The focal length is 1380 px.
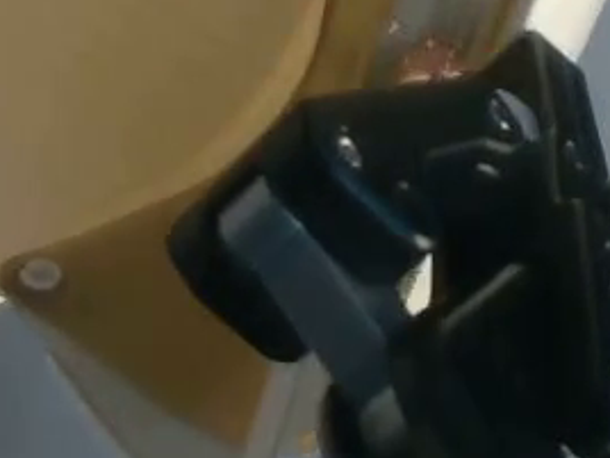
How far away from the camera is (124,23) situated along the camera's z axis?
0.469 m

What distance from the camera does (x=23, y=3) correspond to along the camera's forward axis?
0.477 metres

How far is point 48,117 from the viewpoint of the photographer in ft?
1.494

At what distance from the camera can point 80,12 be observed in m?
0.474

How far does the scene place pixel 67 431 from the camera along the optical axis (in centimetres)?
146.1

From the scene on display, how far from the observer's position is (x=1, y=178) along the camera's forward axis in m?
0.436

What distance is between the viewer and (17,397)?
4.874 ft
